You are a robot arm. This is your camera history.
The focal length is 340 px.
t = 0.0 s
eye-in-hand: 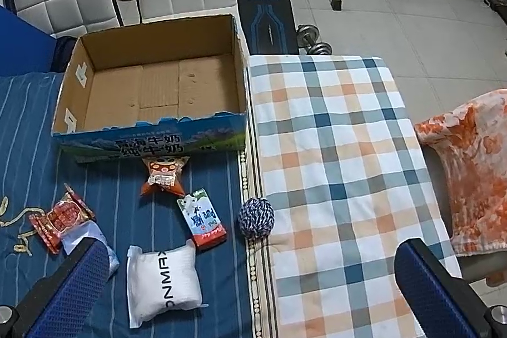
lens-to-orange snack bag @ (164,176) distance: 536 mm.
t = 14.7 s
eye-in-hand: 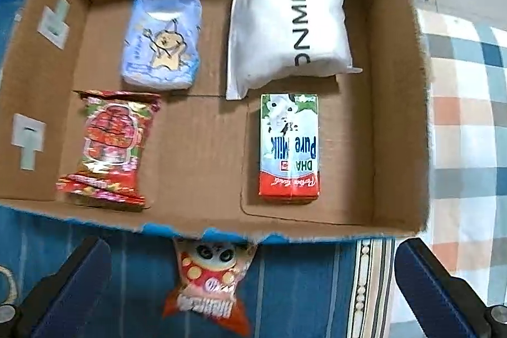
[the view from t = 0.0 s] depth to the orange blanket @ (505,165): 581 mm.
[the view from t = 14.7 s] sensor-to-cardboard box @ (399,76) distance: 245 mm.
